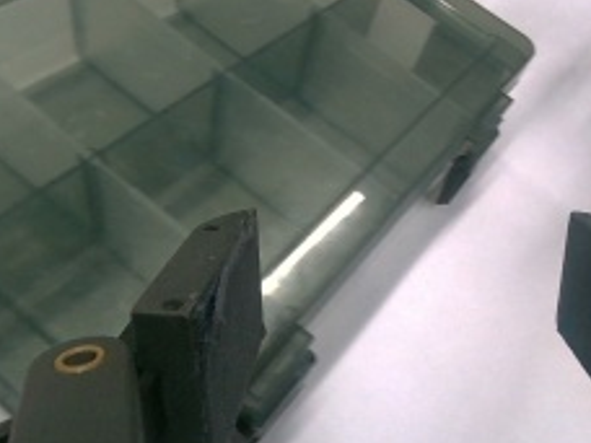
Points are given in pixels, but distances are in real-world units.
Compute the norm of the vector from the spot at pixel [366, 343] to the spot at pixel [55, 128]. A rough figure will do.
approximately 11 centimetres
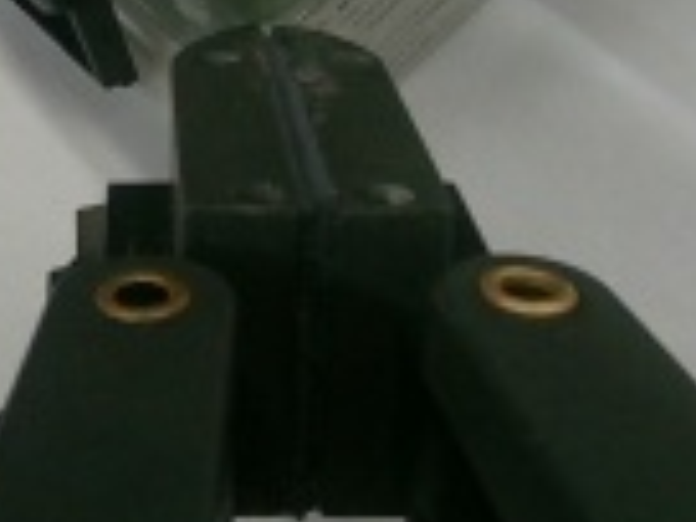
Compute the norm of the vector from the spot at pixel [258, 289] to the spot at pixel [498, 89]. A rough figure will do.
approximately 6 centimetres
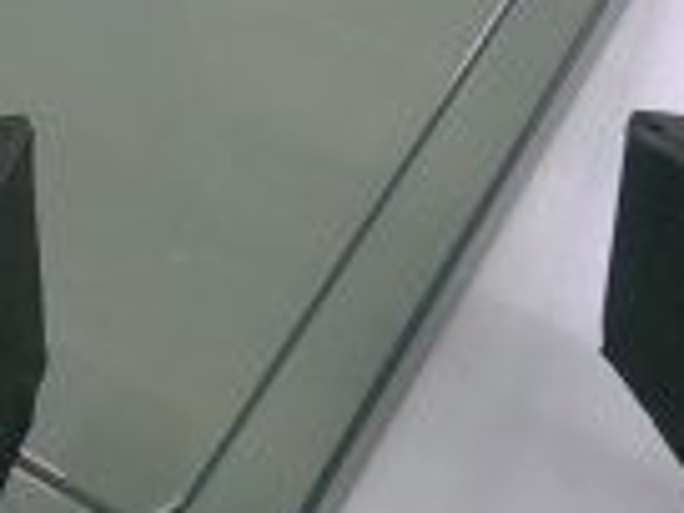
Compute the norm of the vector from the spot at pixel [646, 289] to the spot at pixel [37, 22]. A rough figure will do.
approximately 10 centimetres
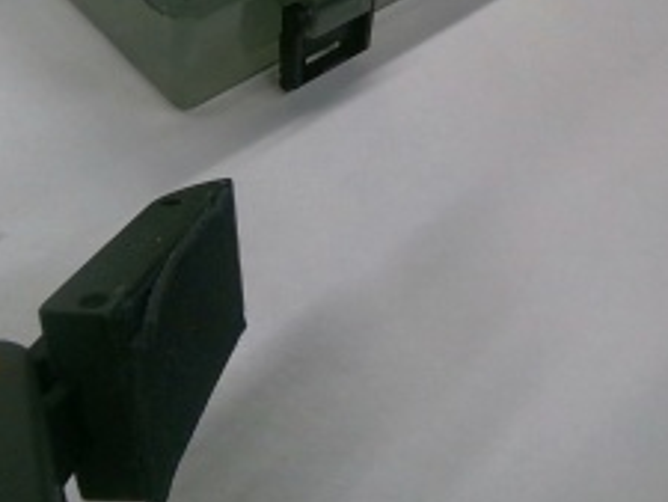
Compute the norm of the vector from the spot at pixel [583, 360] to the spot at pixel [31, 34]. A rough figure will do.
approximately 15 centimetres
